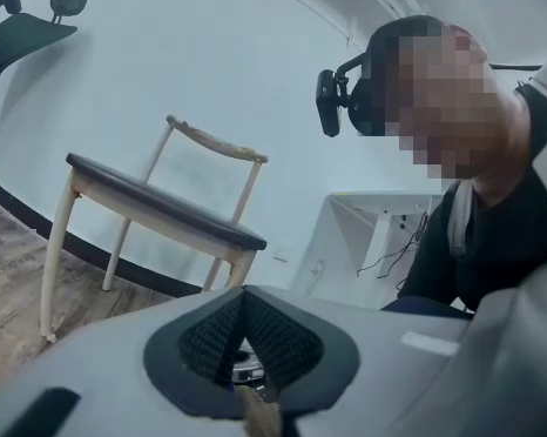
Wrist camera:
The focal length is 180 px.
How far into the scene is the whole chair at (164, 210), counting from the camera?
~0.225 metres
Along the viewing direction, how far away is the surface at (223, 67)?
~0.678 metres
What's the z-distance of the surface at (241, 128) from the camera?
~0.756 metres
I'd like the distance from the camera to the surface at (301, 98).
~0.897 metres
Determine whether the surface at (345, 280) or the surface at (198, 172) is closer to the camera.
the surface at (198, 172)
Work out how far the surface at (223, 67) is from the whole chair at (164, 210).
~0.876 metres
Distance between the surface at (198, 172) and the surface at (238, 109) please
~0.365 metres
